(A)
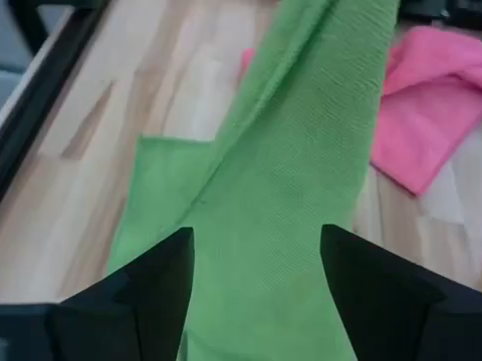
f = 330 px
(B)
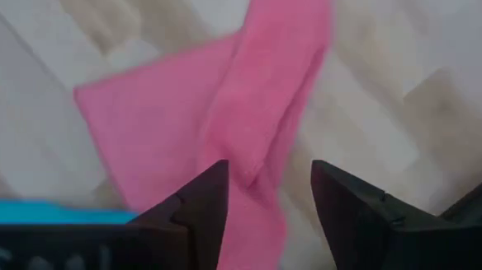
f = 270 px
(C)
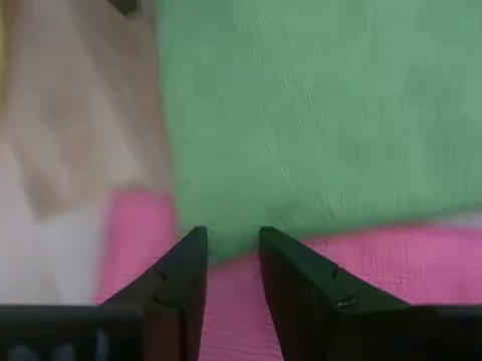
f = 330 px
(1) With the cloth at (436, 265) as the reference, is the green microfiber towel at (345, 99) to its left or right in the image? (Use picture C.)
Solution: Left
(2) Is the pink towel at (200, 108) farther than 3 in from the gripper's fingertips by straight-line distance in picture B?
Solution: Yes
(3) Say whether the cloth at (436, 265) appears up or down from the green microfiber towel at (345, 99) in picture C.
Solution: Down
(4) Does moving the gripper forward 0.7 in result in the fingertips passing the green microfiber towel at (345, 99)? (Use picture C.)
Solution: No
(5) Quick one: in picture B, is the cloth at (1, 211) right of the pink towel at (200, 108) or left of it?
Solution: Left
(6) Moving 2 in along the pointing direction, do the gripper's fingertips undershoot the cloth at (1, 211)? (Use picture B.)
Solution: Yes
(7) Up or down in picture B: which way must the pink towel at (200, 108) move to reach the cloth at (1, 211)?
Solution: Down
